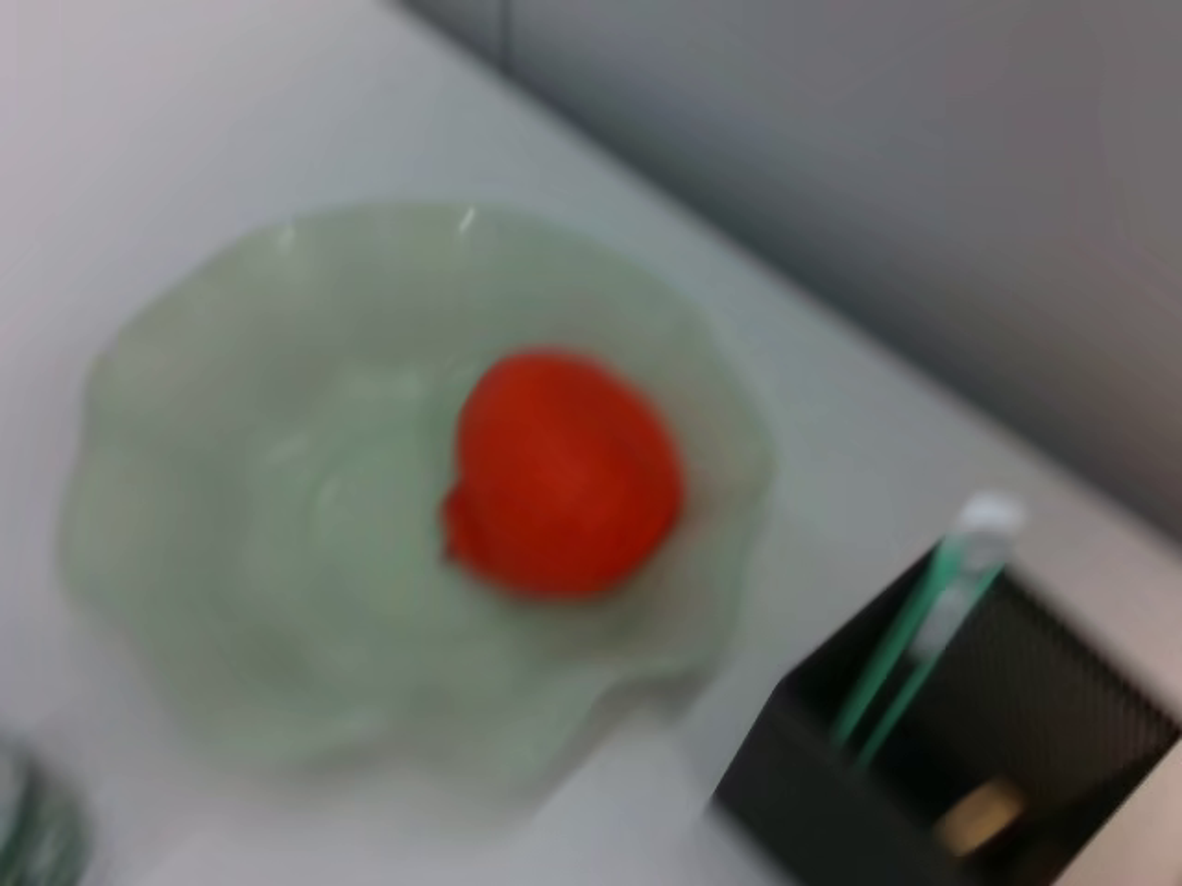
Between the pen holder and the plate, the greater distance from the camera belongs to the plate.
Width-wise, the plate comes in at 8.2 in.
